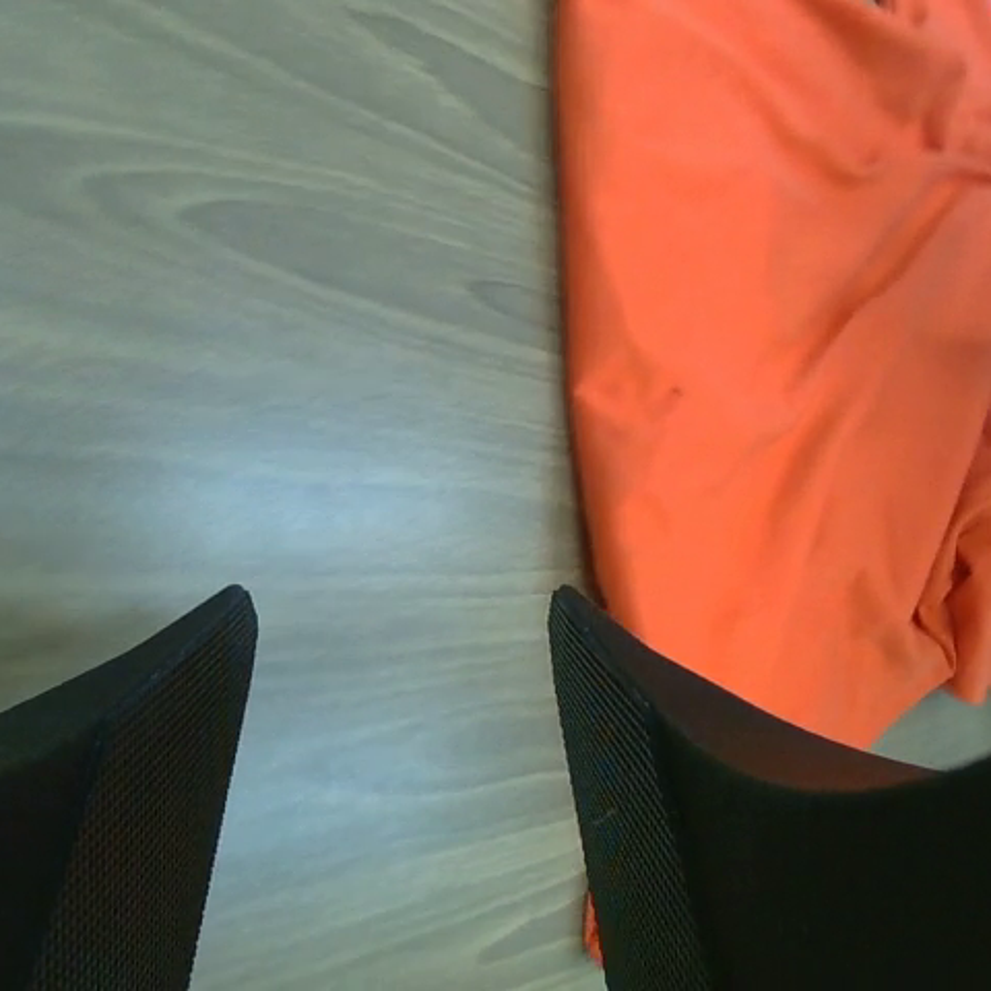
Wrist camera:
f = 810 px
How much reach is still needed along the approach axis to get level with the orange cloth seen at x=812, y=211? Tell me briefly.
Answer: About 273 mm along the axis.
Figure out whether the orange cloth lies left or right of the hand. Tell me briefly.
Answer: Right, judging by the image.
